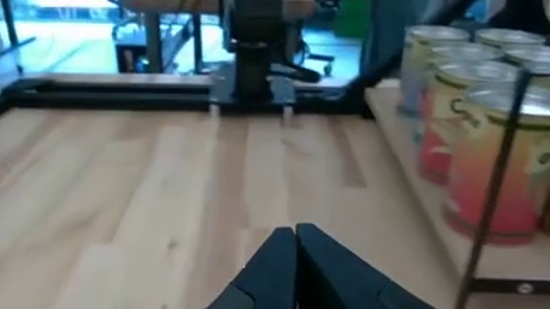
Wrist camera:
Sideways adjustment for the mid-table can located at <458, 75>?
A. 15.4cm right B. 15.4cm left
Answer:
A
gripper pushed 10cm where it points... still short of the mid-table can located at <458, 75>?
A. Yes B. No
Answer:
A
